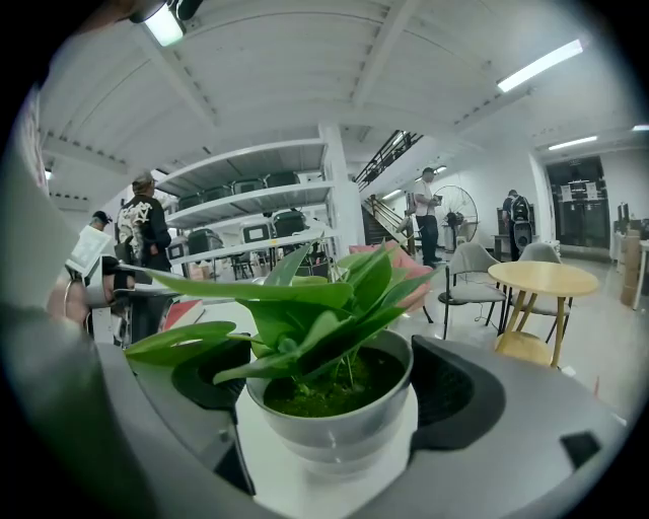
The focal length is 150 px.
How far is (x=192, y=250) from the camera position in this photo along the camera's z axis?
1.23 meters

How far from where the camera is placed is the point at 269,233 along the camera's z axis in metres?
1.34

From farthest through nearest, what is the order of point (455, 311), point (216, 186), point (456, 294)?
point (455, 311) > point (216, 186) > point (456, 294)

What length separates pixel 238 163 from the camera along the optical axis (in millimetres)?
1233

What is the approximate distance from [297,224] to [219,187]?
854 millimetres

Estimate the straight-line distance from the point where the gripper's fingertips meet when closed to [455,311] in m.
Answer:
2.18

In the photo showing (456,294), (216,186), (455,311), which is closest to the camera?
(456,294)

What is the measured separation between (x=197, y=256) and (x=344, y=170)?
180.1 cm

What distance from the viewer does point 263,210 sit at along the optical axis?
167.2cm

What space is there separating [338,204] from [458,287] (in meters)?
1.45

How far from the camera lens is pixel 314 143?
1.17 metres

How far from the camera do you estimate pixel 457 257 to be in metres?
1.16

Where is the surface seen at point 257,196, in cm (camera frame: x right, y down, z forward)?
(-60.0, -54.1, 115.0)

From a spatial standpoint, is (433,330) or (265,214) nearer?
(433,330)

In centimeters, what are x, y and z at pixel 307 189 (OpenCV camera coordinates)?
(-18.3, -61.8, 123.3)

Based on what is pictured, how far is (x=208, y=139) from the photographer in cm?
150.2

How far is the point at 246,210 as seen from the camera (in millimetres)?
1534

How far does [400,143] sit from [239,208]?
495.0cm

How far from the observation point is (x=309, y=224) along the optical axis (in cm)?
138.8

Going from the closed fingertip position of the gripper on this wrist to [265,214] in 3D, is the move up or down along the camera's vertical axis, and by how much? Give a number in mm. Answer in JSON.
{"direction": "up", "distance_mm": 630}

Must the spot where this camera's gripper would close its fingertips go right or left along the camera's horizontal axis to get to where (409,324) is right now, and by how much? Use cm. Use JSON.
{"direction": "right", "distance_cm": 89.6}

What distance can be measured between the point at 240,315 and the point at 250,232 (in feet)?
3.46

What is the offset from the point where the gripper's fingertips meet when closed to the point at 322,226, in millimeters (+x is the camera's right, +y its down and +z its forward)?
(-49, -364, 1252)

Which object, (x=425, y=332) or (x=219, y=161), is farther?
(x=425, y=332)

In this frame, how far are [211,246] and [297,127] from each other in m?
1.98

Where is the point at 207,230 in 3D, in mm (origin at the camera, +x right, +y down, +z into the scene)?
(-1225, -307, 1289)

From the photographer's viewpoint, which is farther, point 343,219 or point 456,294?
point 343,219
